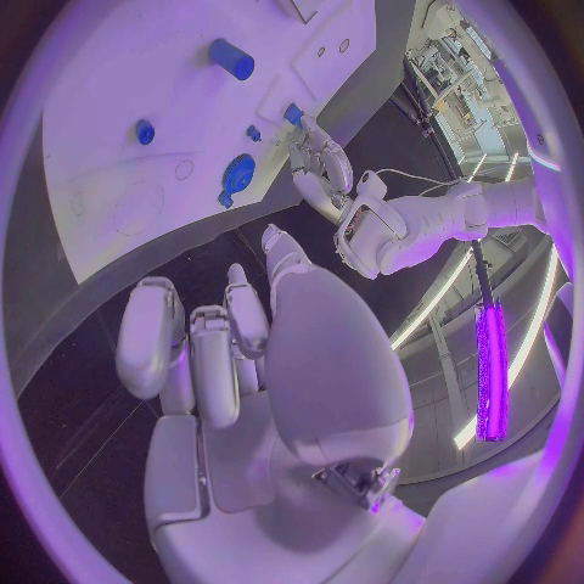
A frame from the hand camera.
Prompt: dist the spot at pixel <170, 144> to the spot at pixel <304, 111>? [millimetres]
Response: 222 mm

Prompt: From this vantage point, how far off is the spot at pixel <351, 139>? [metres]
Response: 0.532 m

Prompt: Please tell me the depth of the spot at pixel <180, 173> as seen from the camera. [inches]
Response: 5.9 in

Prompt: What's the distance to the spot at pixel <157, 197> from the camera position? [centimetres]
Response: 14.3 cm

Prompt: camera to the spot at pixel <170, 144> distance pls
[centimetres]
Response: 10.9 cm

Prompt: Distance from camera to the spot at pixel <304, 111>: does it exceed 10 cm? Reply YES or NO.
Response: YES

